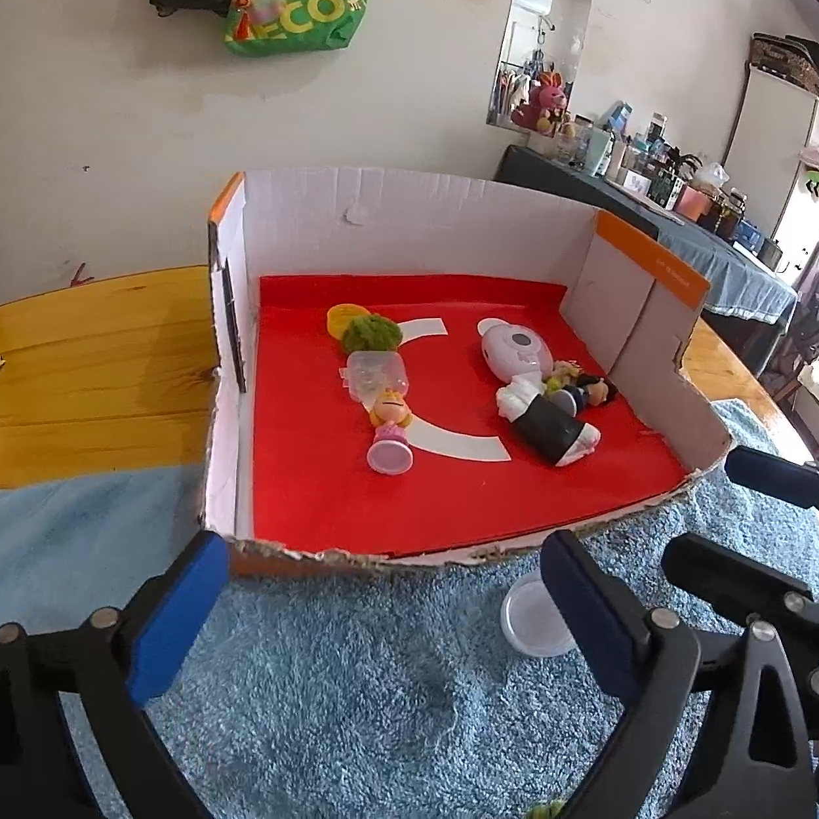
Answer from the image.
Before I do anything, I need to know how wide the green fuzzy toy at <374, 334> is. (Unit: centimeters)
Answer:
3.7cm
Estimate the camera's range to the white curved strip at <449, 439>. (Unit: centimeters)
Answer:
21.9cm
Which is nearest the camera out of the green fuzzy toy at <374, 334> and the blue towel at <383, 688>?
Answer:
the blue towel
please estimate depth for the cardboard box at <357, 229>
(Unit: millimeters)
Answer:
258mm
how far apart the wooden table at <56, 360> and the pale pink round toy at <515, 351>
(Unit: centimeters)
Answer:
34.6cm
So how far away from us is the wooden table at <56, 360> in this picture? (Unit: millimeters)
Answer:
239mm
